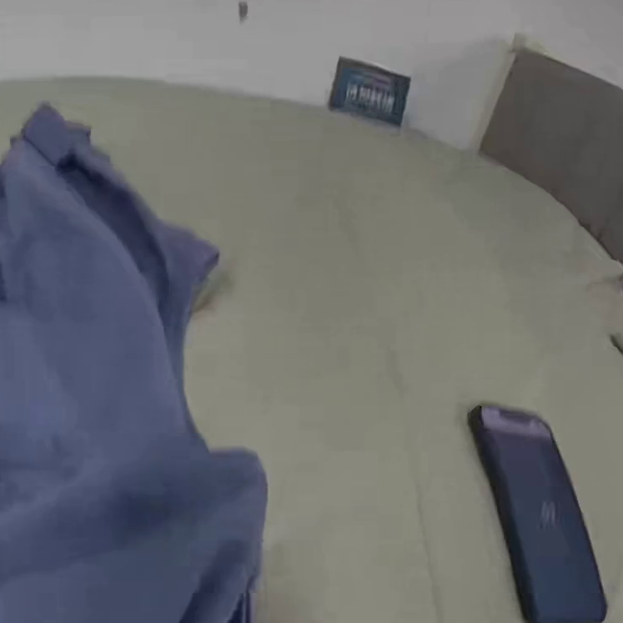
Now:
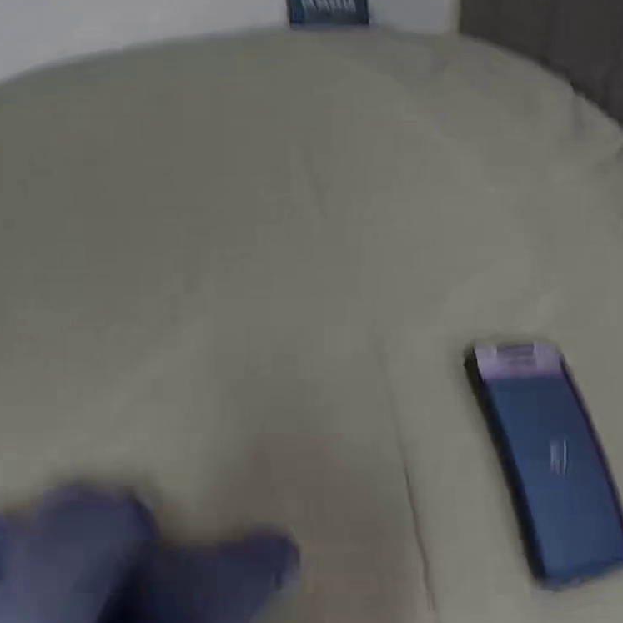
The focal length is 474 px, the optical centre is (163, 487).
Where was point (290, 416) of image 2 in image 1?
[314, 433]
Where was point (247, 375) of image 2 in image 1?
[275, 388]
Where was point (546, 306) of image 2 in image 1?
[540, 390]
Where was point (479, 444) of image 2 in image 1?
[481, 492]
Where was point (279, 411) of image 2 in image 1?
[304, 426]
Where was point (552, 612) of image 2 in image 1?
out of view
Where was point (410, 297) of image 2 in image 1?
[426, 355]
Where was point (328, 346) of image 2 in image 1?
[351, 379]
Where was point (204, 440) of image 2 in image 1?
[228, 437]
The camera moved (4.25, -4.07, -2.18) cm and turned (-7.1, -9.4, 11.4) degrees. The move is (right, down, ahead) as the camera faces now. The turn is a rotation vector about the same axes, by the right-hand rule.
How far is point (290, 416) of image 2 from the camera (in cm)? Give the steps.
Same point in image 1: (314, 433)
Lens distortion: small
Corrected for the turn = (314, 433) rotated by (7.1, 9.4, -11.4) degrees = (389, 327)
Disparity in x = 389 - 290 = 99 px
Pixels from centre = 389 - 163 = 226 px
Depth = (focal length × move right - pixels from centre × move ahead) / disparity = (474 × 4.25 - 226 × (-2.18)) / 99 = (2014.5 - (-492.68)) / 99 = 2507.18 / 99 = 25.3 cm
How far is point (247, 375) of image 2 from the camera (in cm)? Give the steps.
Same point in image 1: (275, 388)
Lens distortion: small
Corrected for the turn = (275, 388) rotated by (7.1, 9.4, -11.4) degrees = (336, 287)
Disparity in x = 336 - 247 = 89 px
Pixels from centre = 336 - 163 = 173 px
Depth = (focal length × move right - pixels from centre × move ahead) / disparity = (474 × 4.25 - 173 × (-2.18)) / 89 = (2014.5 - (-377.14)) / 89 = 2391.64 / 89 = 26.9 cm
